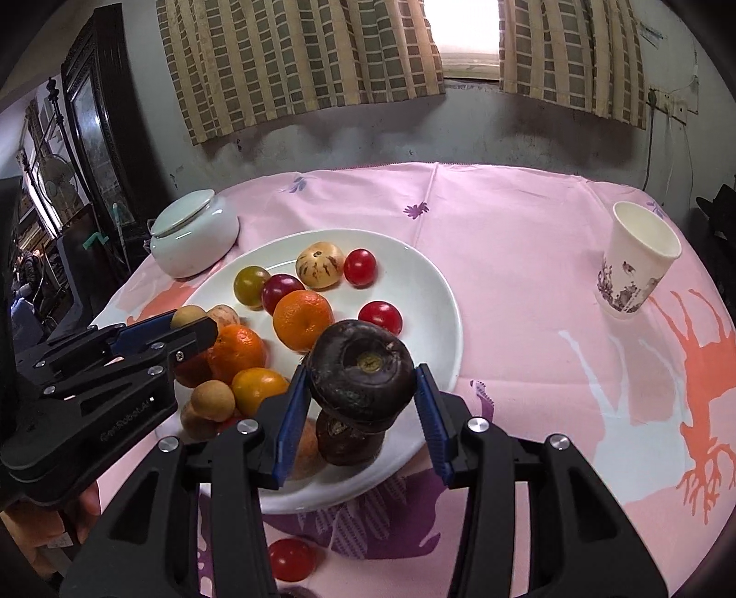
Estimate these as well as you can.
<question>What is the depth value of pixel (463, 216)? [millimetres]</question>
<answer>It's 296 mm away.</answer>
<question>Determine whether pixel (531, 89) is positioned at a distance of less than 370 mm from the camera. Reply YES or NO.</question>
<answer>NO</answer>
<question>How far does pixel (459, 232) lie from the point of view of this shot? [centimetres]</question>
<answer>Somewhere near 27.9 cm.</answer>
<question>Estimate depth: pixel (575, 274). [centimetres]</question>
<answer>It's about 21.3 cm away.</answer>
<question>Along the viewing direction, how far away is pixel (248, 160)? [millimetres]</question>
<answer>Looks like 943 mm.</answer>
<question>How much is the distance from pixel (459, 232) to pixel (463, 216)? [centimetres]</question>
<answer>~3.1 cm</answer>
